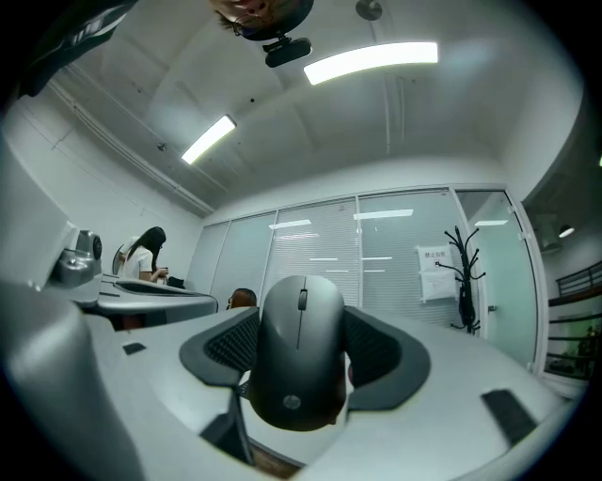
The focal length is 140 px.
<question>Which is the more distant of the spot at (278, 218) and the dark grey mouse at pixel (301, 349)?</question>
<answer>The spot at (278, 218)</answer>
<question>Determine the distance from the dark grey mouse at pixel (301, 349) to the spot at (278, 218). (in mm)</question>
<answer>1860 mm</answer>
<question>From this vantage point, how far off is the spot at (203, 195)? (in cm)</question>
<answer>291.5 cm</answer>
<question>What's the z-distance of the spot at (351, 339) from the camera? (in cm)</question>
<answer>7.7 cm</answer>
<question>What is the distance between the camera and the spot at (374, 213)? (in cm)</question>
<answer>132.4 cm</answer>
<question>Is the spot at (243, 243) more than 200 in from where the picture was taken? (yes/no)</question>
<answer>No</answer>
